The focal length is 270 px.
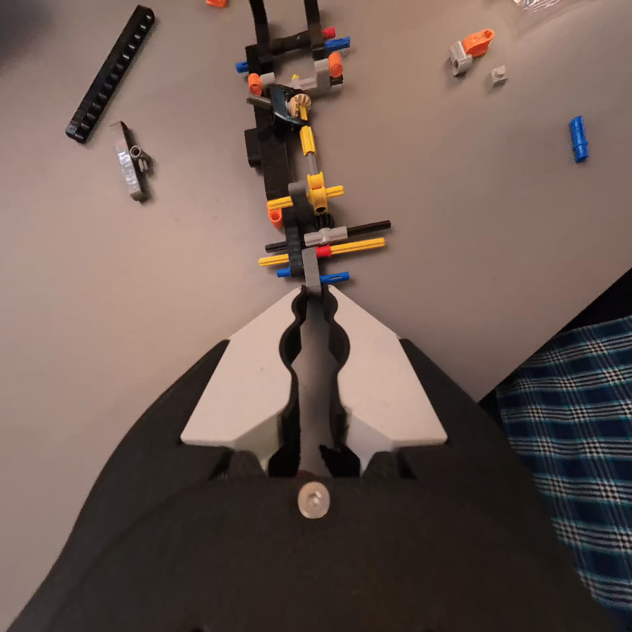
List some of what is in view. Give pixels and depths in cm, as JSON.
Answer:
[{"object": "long black beam", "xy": [109, 73], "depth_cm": 17.6}, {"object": "grey beam", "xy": [131, 160], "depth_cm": 16.8}]

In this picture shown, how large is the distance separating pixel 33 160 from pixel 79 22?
0.107 meters

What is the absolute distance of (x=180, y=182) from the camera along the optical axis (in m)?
0.172

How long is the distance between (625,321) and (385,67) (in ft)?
0.701

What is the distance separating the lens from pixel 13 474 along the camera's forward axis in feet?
0.536

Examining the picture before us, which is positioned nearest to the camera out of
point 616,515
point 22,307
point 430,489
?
point 430,489

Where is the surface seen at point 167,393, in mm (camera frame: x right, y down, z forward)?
(-42, 22, 75)

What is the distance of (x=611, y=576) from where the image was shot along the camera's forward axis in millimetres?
123

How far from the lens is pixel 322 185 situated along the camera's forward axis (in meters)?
0.137

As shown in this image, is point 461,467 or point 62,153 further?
point 62,153

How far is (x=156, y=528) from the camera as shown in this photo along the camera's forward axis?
4.6 centimetres

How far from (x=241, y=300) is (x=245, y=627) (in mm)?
139

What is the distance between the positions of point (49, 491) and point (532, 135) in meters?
0.353

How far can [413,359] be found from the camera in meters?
0.086

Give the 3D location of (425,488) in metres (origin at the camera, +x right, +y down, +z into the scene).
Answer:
(0.021, 0.033, 0.051)

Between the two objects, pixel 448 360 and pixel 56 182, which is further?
pixel 56 182

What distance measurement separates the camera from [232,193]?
16.8cm

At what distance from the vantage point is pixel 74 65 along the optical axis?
0.188m
